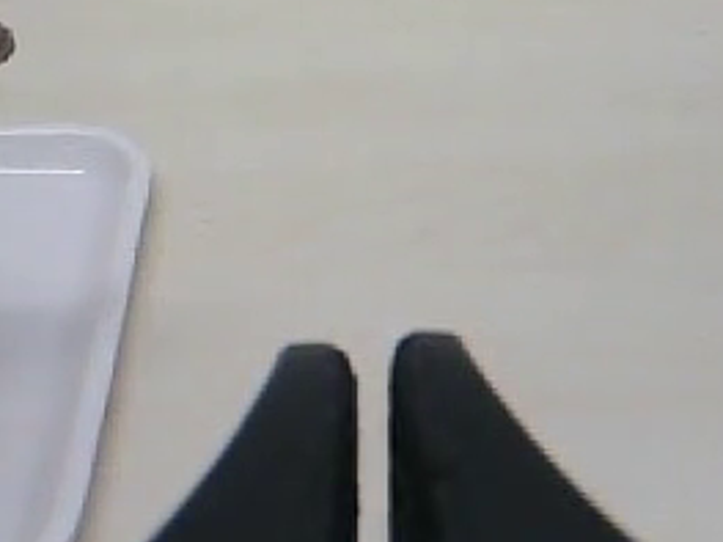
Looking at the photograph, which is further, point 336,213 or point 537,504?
point 336,213

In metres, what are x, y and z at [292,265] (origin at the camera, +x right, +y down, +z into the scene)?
(-0.021, -0.002, 0.405)

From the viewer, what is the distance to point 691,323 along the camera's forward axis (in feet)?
1.299

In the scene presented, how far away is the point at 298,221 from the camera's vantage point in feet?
1.380

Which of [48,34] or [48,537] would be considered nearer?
[48,537]

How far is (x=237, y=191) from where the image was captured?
0.432 meters

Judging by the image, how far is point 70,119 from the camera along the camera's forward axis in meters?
0.464

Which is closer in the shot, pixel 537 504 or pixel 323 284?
pixel 537 504

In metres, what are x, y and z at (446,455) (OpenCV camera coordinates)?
(0.006, 0.012, 0.095)

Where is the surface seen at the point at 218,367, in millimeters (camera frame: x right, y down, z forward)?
(-39, 26, 374)

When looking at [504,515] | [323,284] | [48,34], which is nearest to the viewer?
[504,515]

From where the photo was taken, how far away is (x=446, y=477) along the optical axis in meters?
0.092

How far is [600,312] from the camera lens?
39.7 cm

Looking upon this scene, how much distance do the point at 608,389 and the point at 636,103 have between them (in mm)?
143

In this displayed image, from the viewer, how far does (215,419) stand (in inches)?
14.30

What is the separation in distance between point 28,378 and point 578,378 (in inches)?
5.88

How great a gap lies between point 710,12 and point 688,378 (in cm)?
20.5

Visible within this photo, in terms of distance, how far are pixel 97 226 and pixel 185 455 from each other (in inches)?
4.04

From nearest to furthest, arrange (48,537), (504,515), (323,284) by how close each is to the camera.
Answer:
(504,515) < (48,537) < (323,284)

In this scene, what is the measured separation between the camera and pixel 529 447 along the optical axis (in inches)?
3.81

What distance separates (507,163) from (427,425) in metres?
0.356

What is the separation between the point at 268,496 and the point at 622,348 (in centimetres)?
30.7

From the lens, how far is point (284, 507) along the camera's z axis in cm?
8.8
